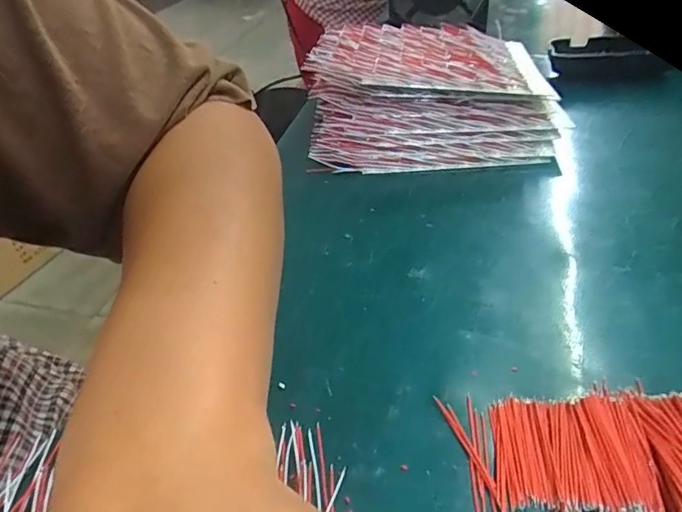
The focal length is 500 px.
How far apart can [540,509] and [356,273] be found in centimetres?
15.3

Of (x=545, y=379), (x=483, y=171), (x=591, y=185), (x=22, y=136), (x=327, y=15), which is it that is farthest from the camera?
(x=327, y=15)

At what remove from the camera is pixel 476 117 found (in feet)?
1.227

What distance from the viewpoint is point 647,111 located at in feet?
1.374

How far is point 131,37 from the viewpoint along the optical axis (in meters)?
0.214

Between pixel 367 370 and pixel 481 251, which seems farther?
pixel 481 251

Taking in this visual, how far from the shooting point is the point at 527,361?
23.6 cm

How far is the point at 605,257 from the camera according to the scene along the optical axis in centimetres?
28.6

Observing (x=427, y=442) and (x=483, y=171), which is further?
(x=483, y=171)

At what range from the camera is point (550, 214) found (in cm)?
32.1

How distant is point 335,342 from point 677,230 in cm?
21.8

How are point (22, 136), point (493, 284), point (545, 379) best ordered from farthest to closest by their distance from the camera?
point (493, 284), point (545, 379), point (22, 136)

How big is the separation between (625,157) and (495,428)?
259 millimetres

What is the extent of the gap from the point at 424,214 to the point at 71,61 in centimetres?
21.8

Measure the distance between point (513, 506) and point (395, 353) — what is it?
8.5cm

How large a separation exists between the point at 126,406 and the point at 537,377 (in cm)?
17.5

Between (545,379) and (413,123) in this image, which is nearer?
(545,379)

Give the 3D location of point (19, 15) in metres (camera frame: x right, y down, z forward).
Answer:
(-0.110, -0.082, 0.170)

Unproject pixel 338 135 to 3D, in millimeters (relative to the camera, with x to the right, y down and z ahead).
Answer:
(-2, -93, 385)

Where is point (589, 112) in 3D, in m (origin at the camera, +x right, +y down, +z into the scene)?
(0.212, -0.122, 0.424)

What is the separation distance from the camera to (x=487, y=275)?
0.934 feet

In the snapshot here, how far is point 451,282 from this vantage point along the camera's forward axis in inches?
11.06

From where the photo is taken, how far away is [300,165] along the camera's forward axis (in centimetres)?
38.2
